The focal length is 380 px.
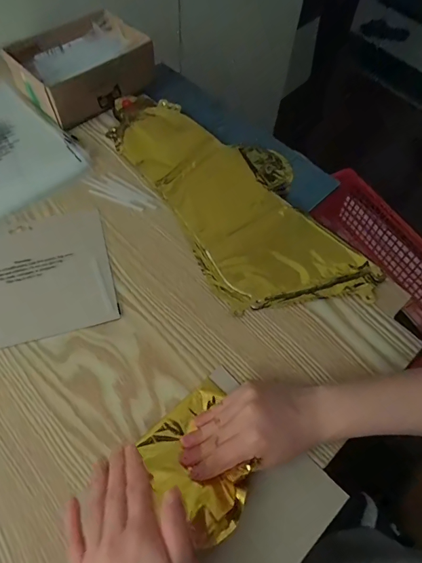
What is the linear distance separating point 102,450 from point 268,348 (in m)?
0.192

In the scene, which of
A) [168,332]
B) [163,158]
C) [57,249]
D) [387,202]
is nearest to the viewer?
[168,332]

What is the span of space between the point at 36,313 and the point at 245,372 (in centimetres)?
23.6

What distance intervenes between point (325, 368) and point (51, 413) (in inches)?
11.03

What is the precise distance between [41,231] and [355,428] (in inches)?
16.28

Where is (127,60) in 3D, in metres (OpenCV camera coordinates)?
(-0.125, -0.334, 0.579)

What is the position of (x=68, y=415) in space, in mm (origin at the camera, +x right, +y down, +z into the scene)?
(-139, 130, 373)

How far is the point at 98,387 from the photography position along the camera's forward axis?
38.7 centimetres

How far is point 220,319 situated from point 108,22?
1.730ft

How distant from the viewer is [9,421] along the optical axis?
14.49 inches

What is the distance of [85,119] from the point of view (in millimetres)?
574

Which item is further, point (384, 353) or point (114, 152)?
point (114, 152)

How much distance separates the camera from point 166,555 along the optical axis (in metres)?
0.258

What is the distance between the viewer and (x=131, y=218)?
0.495 meters

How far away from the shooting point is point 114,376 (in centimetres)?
39.2

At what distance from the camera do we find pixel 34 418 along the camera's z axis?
370mm

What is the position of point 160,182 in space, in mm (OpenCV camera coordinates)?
(-69, -136, 528)

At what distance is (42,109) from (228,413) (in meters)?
0.506

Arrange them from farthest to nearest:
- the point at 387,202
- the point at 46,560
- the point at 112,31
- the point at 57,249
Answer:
the point at 387,202 > the point at 112,31 > the point at 57,249 > the point at 46,560

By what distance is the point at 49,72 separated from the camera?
56.2 centimetres

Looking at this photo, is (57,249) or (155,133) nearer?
(57,249)

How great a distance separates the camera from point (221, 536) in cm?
30.6

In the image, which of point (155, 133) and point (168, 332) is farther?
point (155, 133)
